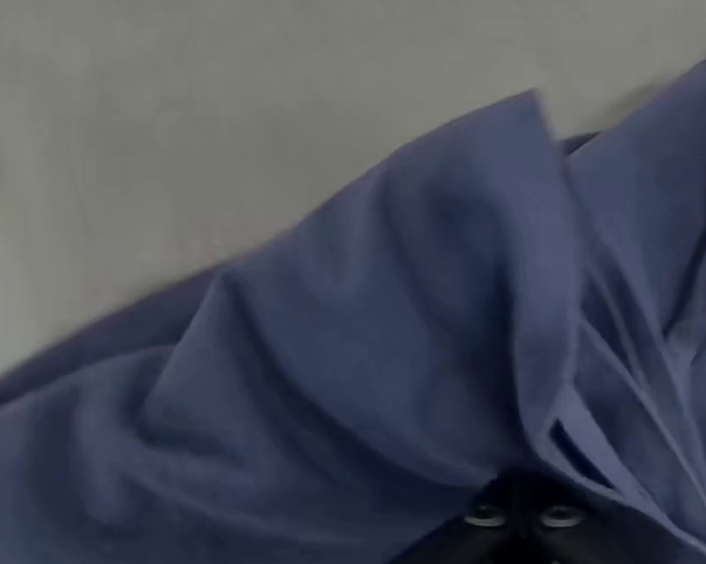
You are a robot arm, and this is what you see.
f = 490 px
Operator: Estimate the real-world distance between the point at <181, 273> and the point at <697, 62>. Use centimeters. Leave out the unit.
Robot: 21.5
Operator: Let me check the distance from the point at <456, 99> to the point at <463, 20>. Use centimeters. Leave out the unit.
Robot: 3.7
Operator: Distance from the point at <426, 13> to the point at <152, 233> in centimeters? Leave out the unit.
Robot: 12.4
